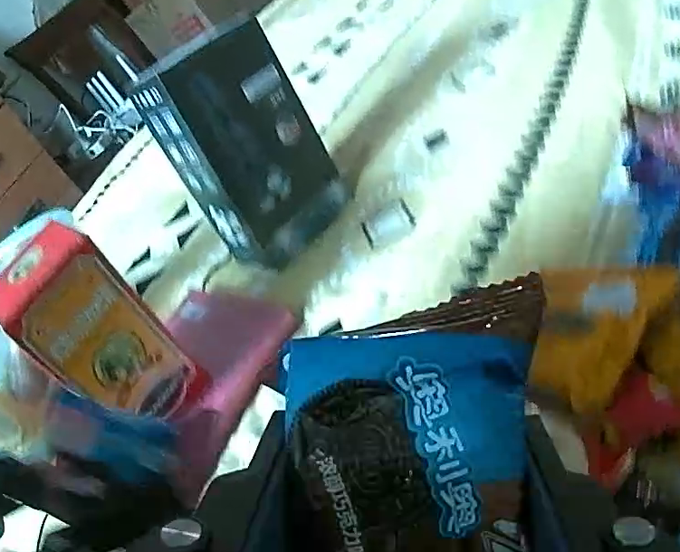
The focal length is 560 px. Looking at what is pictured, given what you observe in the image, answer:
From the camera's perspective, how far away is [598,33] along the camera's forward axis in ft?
1.50

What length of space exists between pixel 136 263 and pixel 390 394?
571 mm

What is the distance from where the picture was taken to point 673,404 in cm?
19.2

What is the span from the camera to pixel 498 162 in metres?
0.40

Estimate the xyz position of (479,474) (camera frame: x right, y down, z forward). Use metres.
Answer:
(0.024, 0.035, 0.091)

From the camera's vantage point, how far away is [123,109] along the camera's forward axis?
1.62m

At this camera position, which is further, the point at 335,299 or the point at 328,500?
the point at 335,299

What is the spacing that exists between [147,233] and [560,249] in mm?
507

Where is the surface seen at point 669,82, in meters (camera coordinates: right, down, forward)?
(0.254, -0.155, 0.362)

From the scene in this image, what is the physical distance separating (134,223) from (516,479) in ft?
2.26

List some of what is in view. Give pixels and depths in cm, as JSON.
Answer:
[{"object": "blue packet", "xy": [408, 453], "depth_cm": 9.4}]

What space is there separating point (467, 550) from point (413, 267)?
0.958 ft

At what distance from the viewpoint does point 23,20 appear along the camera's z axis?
1.60 m

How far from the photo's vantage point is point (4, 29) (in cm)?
155.3

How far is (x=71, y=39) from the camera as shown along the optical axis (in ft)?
5.55

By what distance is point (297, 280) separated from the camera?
0.43 m

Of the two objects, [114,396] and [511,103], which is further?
[511,103]

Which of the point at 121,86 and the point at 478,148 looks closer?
the point at 478,148
